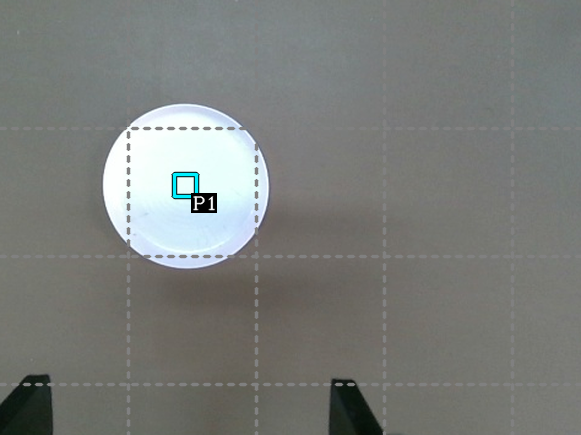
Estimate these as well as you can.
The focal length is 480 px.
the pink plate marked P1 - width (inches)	7
